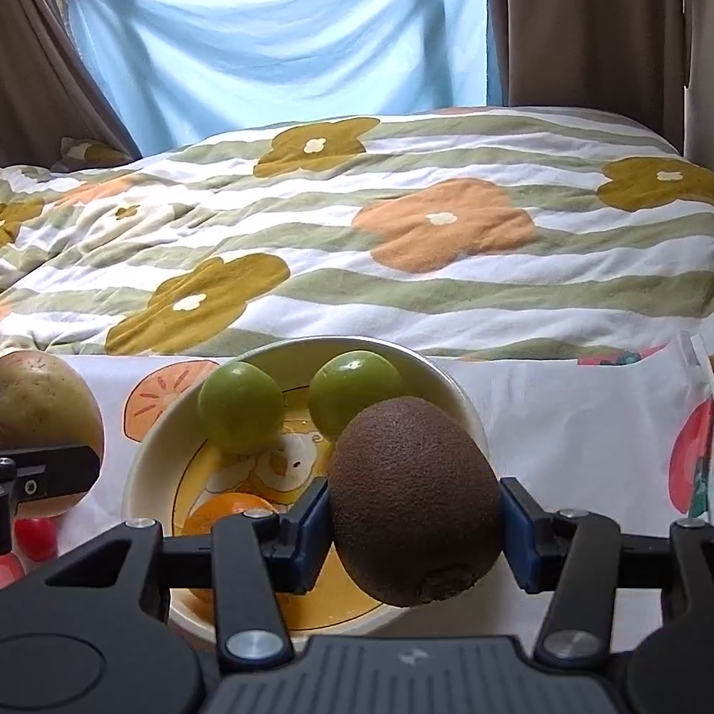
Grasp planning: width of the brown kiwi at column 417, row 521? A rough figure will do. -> 0.04 metres
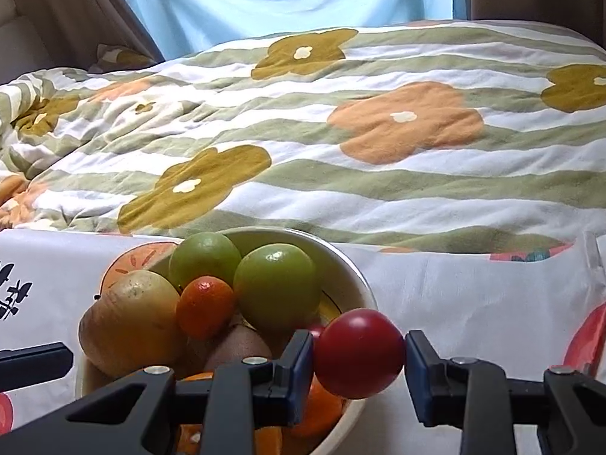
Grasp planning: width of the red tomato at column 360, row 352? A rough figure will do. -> 0.03 metres
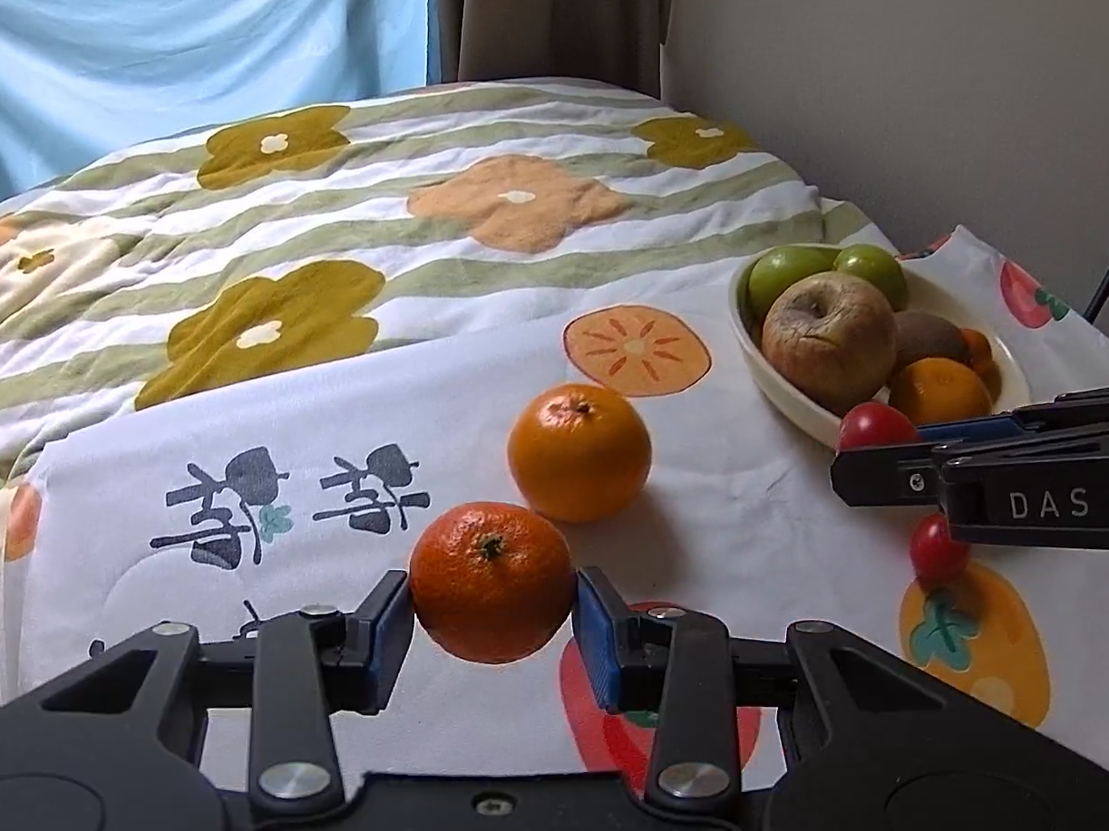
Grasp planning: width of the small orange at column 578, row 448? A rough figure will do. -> 0.06 metres
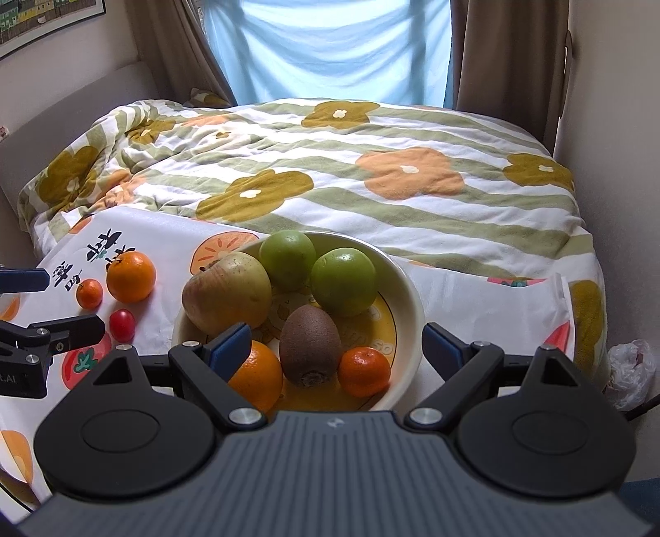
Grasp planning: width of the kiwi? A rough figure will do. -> 0.04 metres
